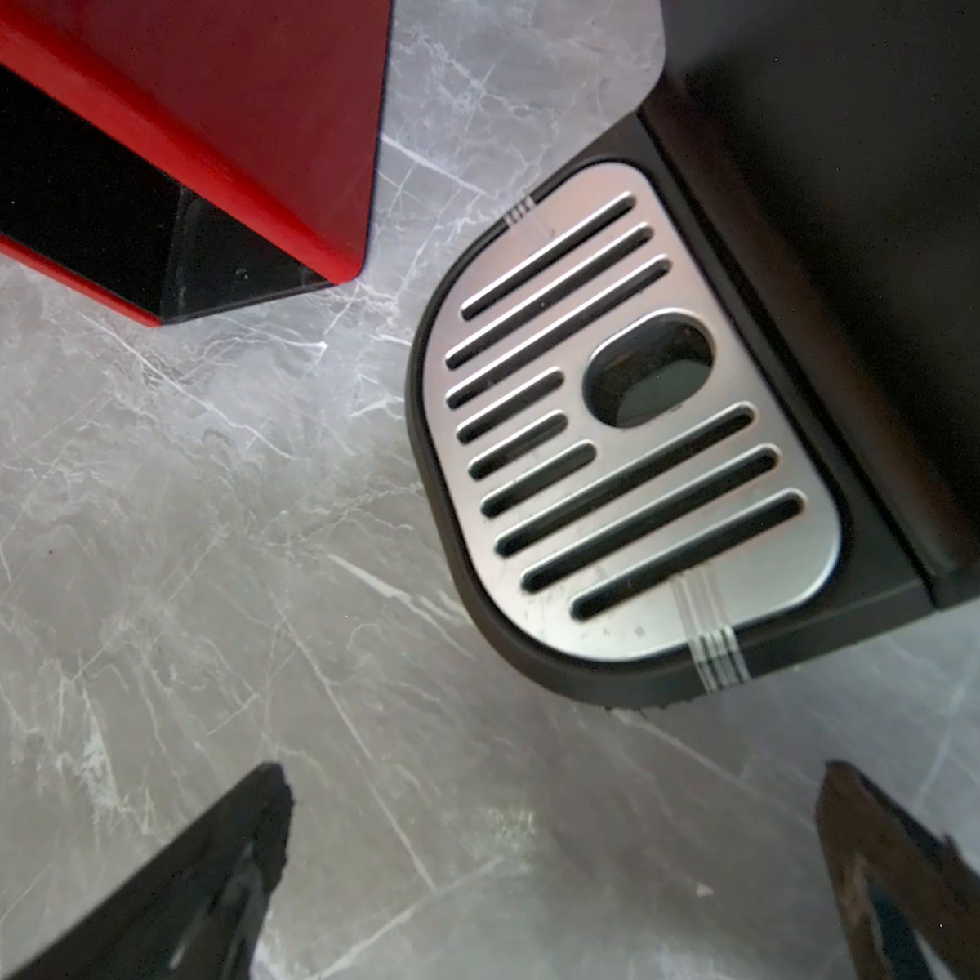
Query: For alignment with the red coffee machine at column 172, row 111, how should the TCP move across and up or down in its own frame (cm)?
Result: Go 9.1 centimeters left and 10.3 centimeters up.
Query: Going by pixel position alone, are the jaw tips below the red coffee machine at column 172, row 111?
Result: Yes.
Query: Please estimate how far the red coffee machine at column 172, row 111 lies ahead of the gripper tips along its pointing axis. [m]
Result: 0.090 meters ahead.
